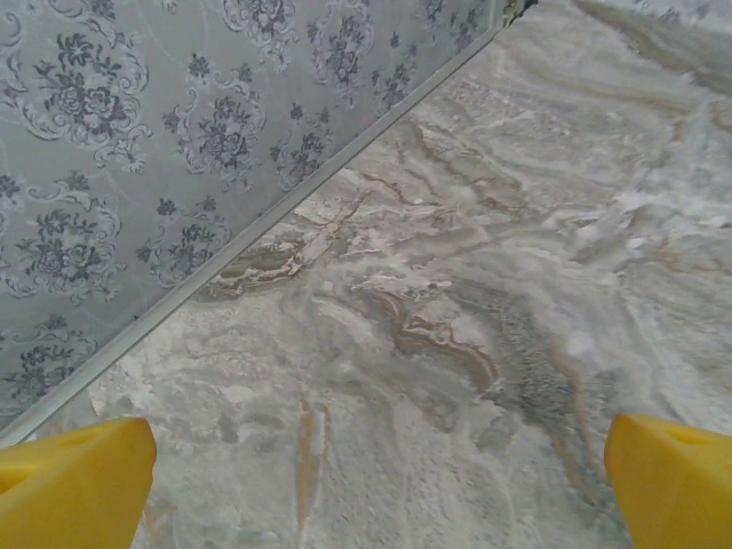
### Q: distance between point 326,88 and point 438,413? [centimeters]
25.2

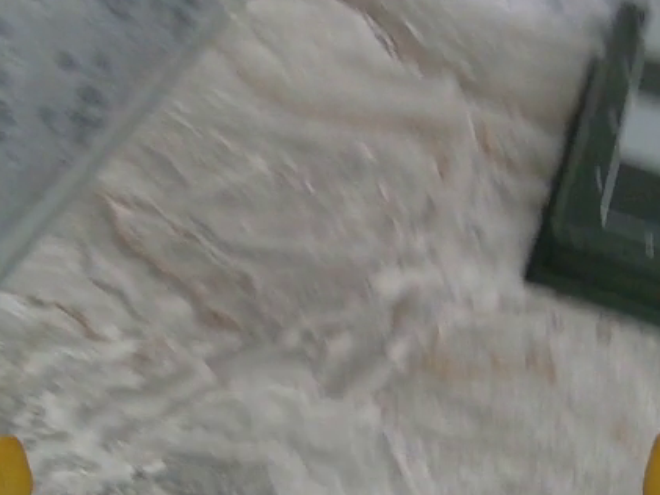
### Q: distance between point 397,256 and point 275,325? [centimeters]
6.7

